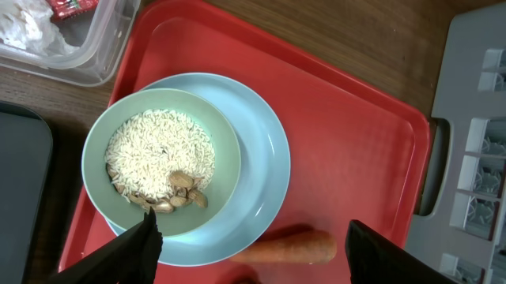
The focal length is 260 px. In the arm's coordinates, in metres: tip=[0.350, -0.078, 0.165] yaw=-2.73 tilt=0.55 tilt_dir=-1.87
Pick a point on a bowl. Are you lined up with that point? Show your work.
Bowl: pixel (186, 220)
Spot straight below the gripper: (190, 170)
Gap right in the picture ≈ -0.006 m
Gap up in the picture ≈ -0.040 m
Picture right, in the arm's axes = (cos(yaw), sin(yaw)) = (cos(-2.73), sin(-2.73)) = (-0.916, -0.400)
Picture up, in the arm's axes = (-sin(yaw), cos(yaw)) = (0.400, -0.916)
Move = gap right * picture right + gap up * picture up = -0.006 * (-0.916, -0.400) + (-0.040) * (0.400, -0.916) = (-0.011, 0.039) m
Goal = tip + move = (0.350, -0.078) + (-0.011, 0.039) = (0.339, -0.039) m
Length of the move = sqrt((-0.011)^2 + 0.039^2) = 0.041 m
Lined up (within 0.02 m)? 0.041 >= 0.02, so no
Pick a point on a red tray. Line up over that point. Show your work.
Red tray: pixel (357, 133)
Spot straight below the gripper: (190, 170)
Gap right in the picture ≈ 0.218 m
Gap up in the picture ≈ 0.035 m
Picture right, in the arm's axes = (cos(yaw), sin(yaw)) = (cos(-2.73), sin(-2.73)) = (-0.916, -0.400)
Picture up, in the arm's axes = (-sin(yaw), cos(yaw)) = (0.400, -0.916)
Move = gap right * picture right + gap up * picture up = 0.218 * (-0.916, -0.400) + 0.035 * (0.400, -0.916) = (-0.186, -0.119) m
Goal = tip + move = (0.350, -0.078) + (-0.186, -0.119) = (0.164, -0.197) m
Length of the move = sqrt((-0.186)^2 + (-0.119)^2) = 0.221 m
Lined up already (within 0.02 m)? 0.221 >= 0.02, so no
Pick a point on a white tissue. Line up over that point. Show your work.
White tissue: pixel (28, 31)
Spot straight below the gripper: (190, 170)
Gap right in the picture ≈ -0.115 m
Gap up in the picture ≈ 0.107 m
Picture right, in the arm's axes = (cos(yaw), sin(yaw)) = (cos(-2.73), sin(-2.73)) = (-0.916, -0.400)
Picture up, in the arm's axes = (-sin(yaw), cos(yaw)) = (0.400, -0.916)
Move = gap right * picture right + gap up * picture up = -0.115 * (-0.916, -0.400) + 0.107 * (0.400, -0.916) = (0.148, -0.052) m
Goal = tip + move = (0.350, -0.078) + (0.148, -0.052) = (0.498, -0.130) m
Length of the move = sqrt(0.148^2 + (-0.052)^2) = 0.157 m
Lined up already (within 0.02 m)? 0.157 >= 0.02, so no
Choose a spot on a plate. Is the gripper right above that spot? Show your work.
Plate: pixel (190, 249)
Spot straight below the gripper: (190, 170)
Gap right in the picture ≈ 0.001 m
Gap up in the picture ≈ -0.082 m
Picture right, in the arm's axes = (cos(yaw), sin(yaw)) = (cos(-2.73), sin(-2.73)) = (-0.916, -0.400)
Picture up, in the arm's axes = (-sin(yaw), cos(yaw)) = (0.400, -0.916)
Move = gap right * picture right + gap up * picture up = 0.001 * (-0.916, -0.400) + (-0.082) * (0.400, -0.916) = (-0.034, 0.075) m
Goal = tip + move = (0.350, -0.078) + (-0.034, 0.075) = (0.316, -0.003) m
Length of the move = sqrt((-0.034)^2 + 0.075^2) = 0.082 m
Lined up (within 0.02 m)? 0.082 >= 0.02, so no
